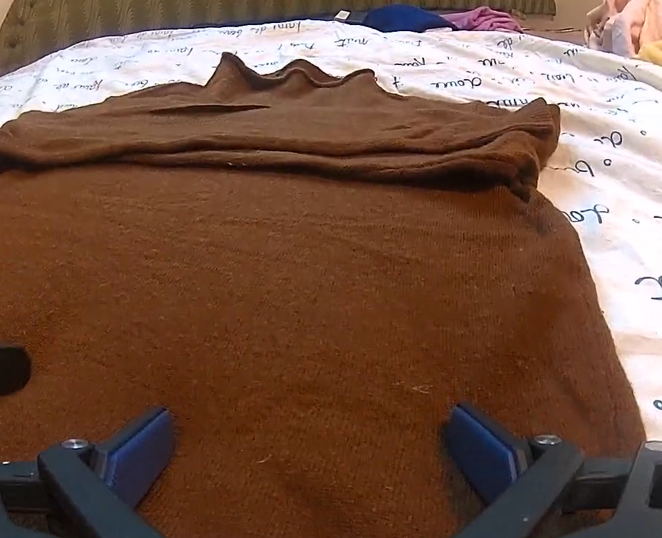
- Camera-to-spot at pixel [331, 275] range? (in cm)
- 19.9 cm
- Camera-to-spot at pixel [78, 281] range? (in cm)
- 19.9 cm
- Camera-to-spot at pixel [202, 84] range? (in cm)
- 48.1 cm
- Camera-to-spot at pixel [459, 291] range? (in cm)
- 18.8 cm
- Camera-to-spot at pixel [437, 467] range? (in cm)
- 12.5 cm
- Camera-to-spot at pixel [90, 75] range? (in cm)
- 52.6 cm
